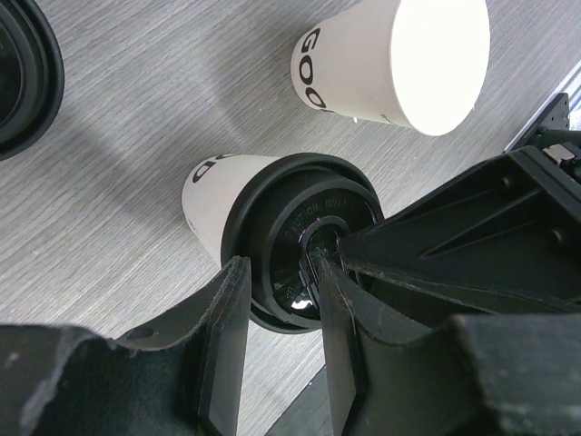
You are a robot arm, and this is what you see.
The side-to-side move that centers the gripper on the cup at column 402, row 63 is 0.06 metres right.
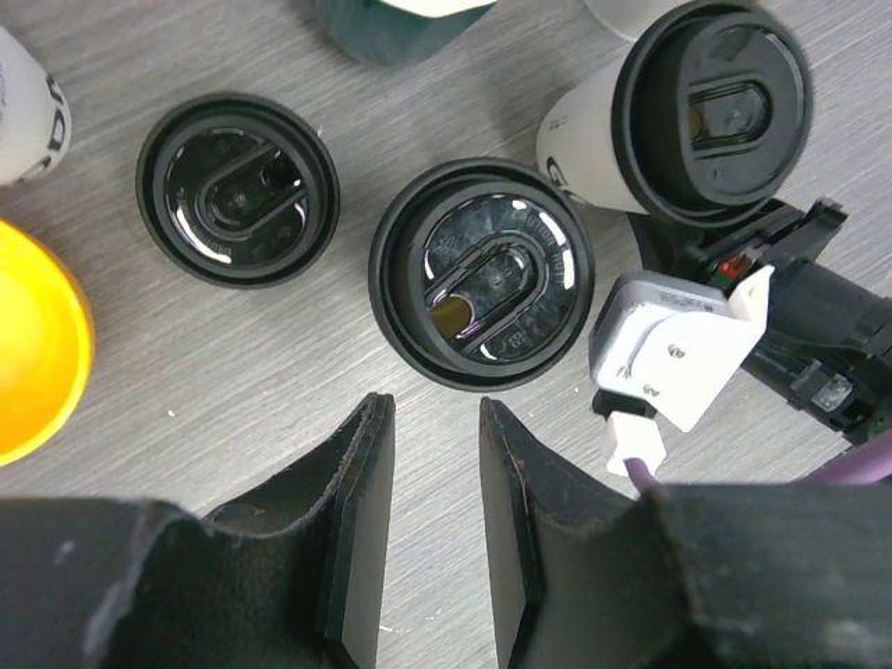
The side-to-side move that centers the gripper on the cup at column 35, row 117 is 0.16 metres left.
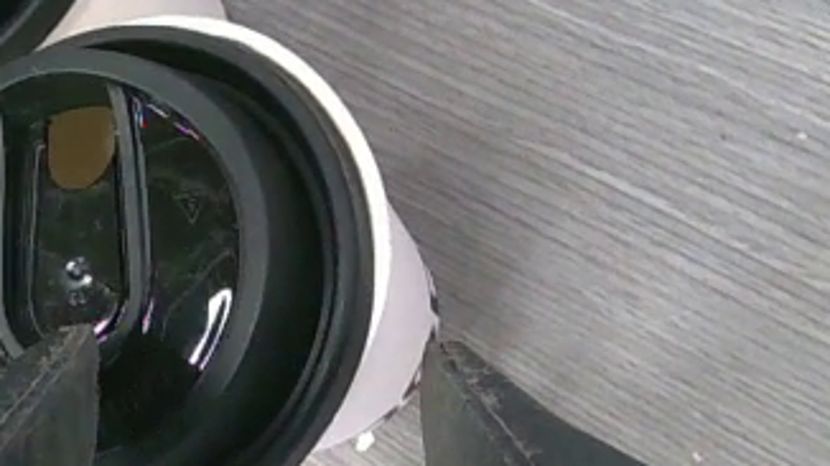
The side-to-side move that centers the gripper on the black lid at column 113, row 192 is 0.02 metres left.
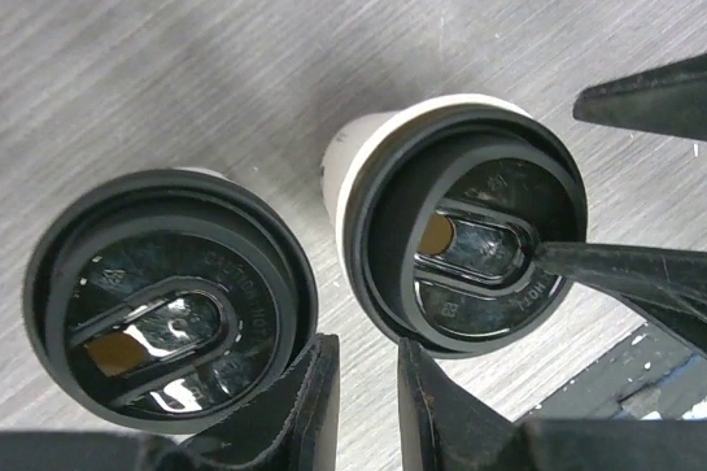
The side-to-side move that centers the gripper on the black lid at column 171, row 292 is 0.06 metres left.
